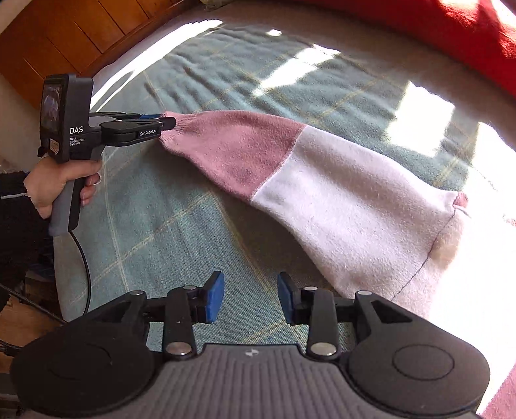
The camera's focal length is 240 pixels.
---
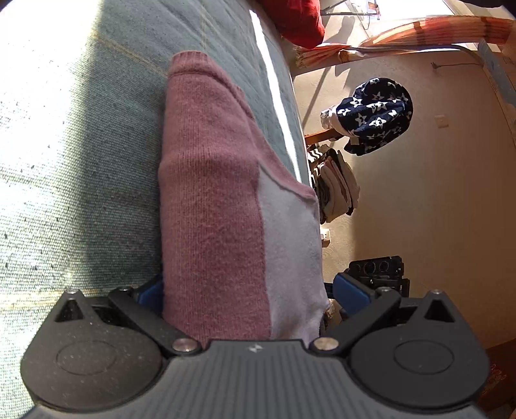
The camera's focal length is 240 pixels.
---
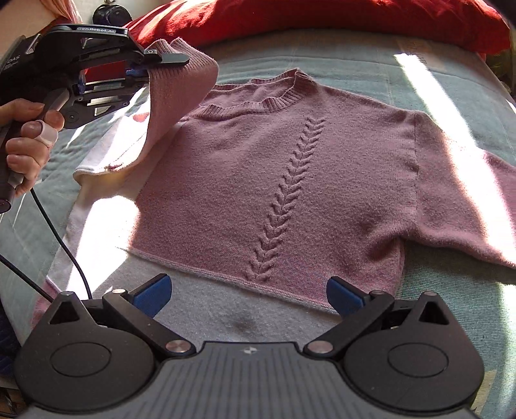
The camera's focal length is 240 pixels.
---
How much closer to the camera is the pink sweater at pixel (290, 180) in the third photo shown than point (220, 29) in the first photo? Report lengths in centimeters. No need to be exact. 29 centimeters
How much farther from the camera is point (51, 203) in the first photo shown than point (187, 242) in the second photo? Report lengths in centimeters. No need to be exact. 9 centimeters
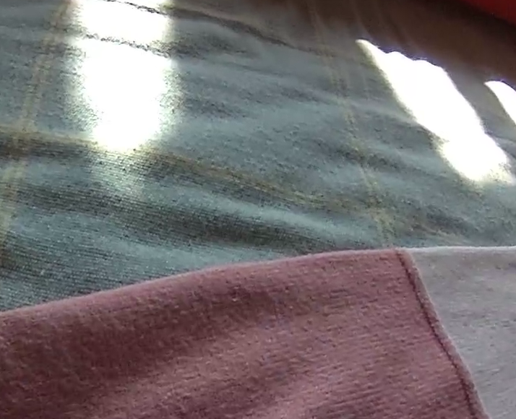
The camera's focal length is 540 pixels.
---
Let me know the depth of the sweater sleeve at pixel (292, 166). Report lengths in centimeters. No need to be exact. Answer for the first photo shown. 25 centimeters
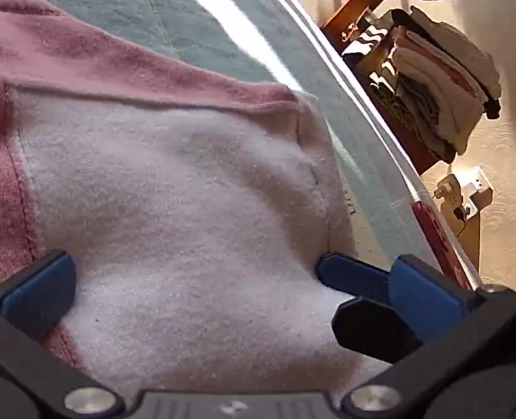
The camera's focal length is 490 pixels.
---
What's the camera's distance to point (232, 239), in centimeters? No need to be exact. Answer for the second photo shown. 13 centimeters
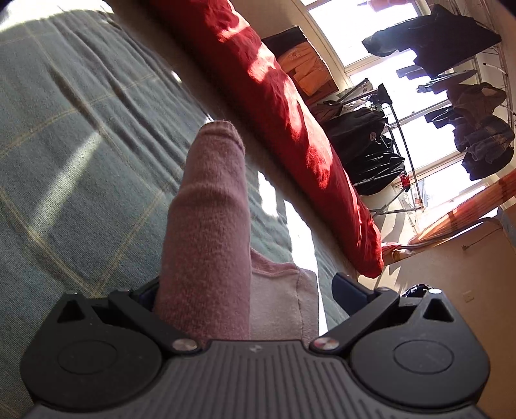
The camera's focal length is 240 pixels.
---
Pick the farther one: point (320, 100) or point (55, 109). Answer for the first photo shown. Point (320, 100)
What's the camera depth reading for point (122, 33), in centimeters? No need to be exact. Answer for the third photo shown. 13 centimeters
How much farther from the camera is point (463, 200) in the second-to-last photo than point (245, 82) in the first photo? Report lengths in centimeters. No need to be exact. 101 centimeters
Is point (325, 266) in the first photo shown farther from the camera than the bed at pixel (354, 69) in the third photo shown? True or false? False
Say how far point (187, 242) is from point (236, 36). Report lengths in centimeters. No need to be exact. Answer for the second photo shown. 35 centimeters
